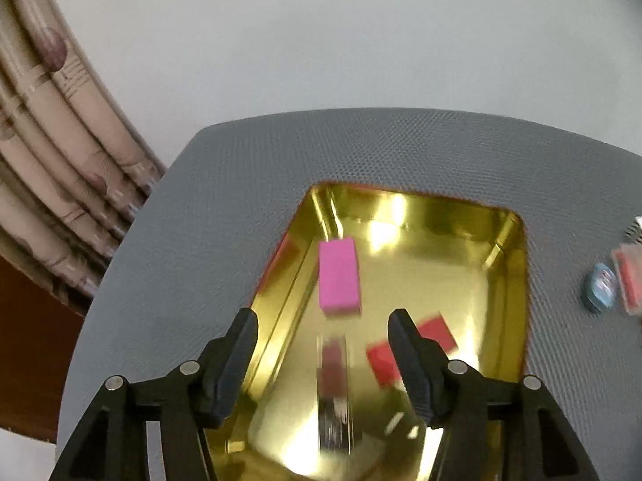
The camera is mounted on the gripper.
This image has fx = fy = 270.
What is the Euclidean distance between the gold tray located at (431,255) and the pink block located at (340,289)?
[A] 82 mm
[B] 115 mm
A
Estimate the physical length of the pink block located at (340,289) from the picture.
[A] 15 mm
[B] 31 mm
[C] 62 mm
C
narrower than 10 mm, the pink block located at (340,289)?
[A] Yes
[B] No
B
